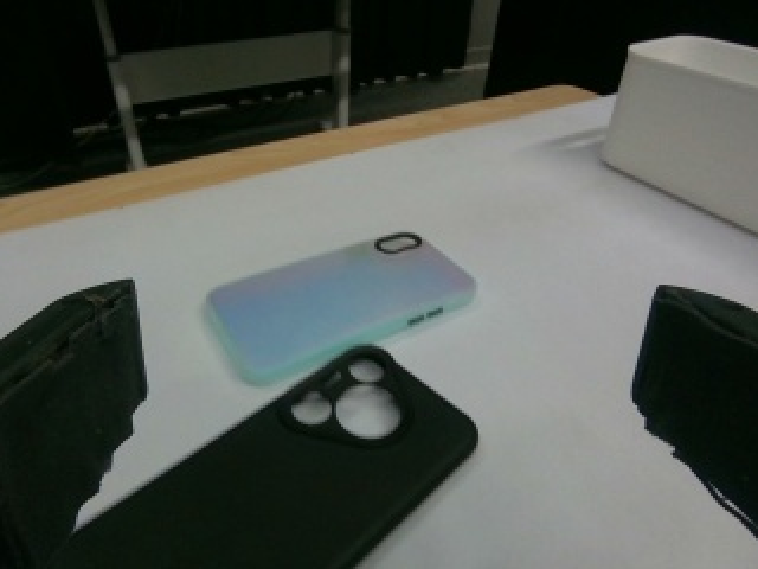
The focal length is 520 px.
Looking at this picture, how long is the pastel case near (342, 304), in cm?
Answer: Taking its longest dimension, the pastel case near (342, 304) measures about 14.8 cm.
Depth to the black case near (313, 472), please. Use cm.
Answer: From the lens, the black case near (313, 472) is about 20.5 cm away.
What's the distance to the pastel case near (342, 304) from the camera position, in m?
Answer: From the viewpoint of this photo, the pastel case near (342, 304) is 0.286 m away.
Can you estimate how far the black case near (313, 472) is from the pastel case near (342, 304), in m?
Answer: As the crow flies, the pastel case near (342, 304) to the black case near (313, 472) is 0.105 m.
